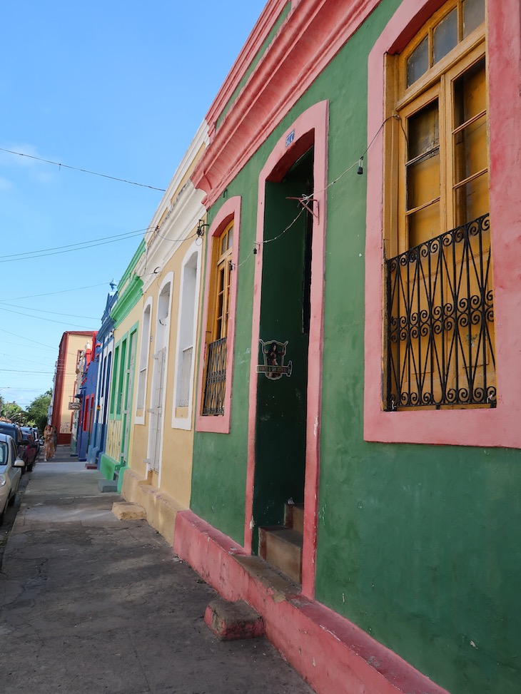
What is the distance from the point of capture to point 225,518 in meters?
5.60

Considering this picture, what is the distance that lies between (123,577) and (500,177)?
5.02 metres

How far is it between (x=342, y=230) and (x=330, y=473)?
164 centimetres

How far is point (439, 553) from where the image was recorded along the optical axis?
101 inches

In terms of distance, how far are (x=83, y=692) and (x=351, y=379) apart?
2433 mm

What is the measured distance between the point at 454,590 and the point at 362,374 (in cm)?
132

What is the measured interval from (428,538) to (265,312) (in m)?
2.92

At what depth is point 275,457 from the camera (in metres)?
5.05

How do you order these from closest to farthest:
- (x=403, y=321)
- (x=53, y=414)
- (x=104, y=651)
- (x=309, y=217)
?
1. (x=403, y=321)
2. (x=104, y=651)
3. (x=309, y=217)
4. (x=53, y=414)

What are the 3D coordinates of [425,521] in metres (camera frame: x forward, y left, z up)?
(2.68, -0.80, -0.84)

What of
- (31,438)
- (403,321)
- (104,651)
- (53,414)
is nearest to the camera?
(403,321)

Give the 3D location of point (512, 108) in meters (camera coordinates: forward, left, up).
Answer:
(2.45, -1.11, 1.06)

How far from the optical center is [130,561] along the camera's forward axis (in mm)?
6207

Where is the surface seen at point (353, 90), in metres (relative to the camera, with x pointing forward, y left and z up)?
(3.89, -0.65, 1.80)

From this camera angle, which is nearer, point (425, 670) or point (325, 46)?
point (425, 670)

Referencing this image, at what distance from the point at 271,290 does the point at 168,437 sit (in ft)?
13.0

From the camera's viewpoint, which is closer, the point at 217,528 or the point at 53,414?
the point at 217,528

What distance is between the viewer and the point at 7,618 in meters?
4.40

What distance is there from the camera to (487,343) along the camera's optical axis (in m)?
2.57

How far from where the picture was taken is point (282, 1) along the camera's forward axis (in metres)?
5.20

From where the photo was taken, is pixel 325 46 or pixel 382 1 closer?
pixel 382 1

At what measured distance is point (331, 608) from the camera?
347cm

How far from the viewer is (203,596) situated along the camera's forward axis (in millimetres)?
5008
